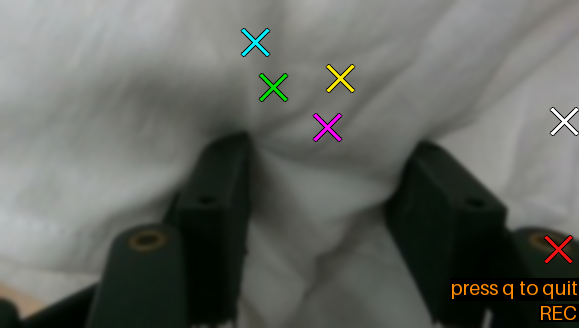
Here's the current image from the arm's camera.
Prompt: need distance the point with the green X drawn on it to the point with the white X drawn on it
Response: Somewhere around 8.5 centimeters.

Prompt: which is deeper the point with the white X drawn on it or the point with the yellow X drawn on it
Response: Probably the point with the white X drawn on it.

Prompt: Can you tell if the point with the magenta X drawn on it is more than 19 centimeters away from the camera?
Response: Nope.

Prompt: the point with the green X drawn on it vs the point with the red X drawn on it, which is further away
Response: The point with the green X drawn on it sits farther back.

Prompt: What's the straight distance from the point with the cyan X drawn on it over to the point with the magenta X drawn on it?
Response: 2.3 centimeters

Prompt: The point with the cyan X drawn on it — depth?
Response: That's 8.7 centimeters.

